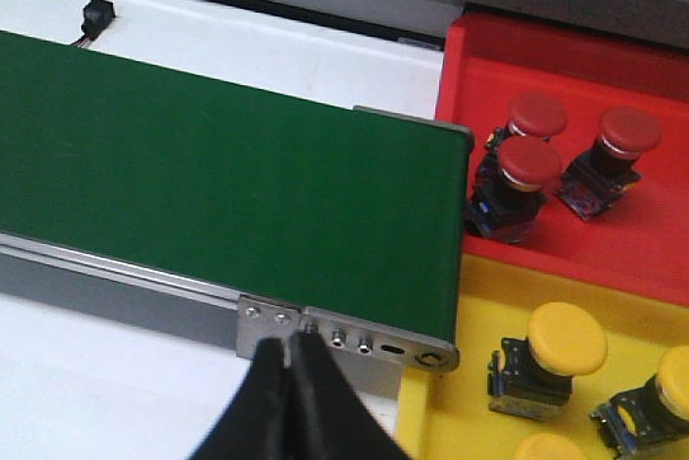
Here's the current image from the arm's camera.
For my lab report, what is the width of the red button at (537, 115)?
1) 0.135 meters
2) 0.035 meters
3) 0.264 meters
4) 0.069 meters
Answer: 2
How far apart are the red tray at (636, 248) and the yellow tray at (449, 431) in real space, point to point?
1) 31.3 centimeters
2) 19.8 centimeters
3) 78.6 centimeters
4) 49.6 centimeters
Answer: 2
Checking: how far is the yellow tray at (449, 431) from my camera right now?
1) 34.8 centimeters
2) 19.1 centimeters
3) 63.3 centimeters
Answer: 1
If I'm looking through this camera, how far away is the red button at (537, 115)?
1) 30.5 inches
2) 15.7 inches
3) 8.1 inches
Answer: 2
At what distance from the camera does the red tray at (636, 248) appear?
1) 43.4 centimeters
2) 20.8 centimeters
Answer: 1
